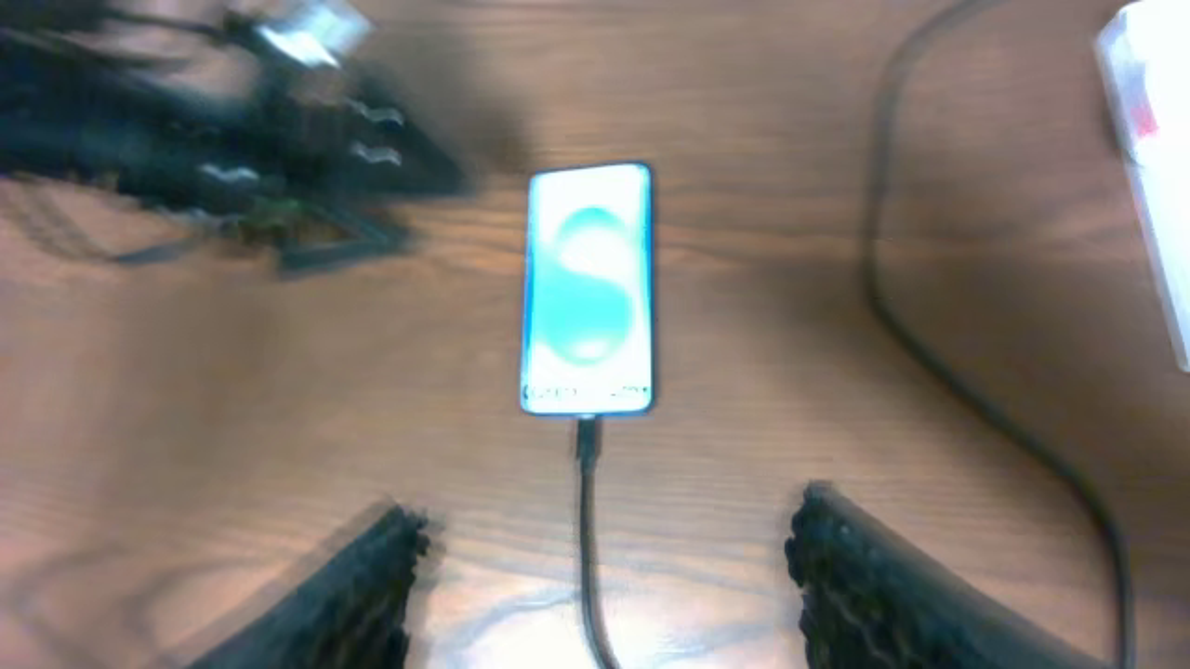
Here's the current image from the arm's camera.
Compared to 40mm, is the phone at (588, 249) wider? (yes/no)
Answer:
yes
